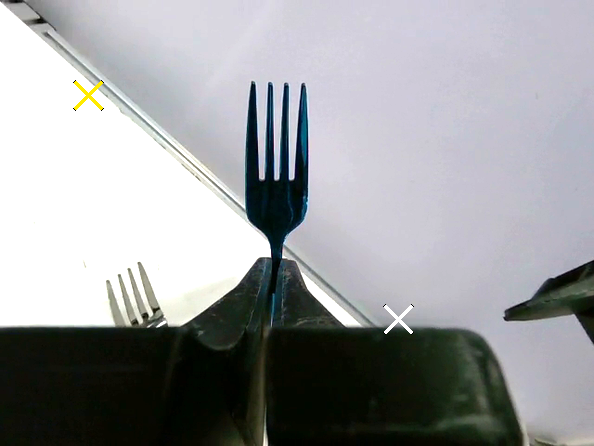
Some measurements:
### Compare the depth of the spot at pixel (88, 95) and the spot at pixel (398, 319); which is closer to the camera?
The spot at pixel (88, 95)

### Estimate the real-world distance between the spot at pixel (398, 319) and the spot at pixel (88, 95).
49.3 centimetres

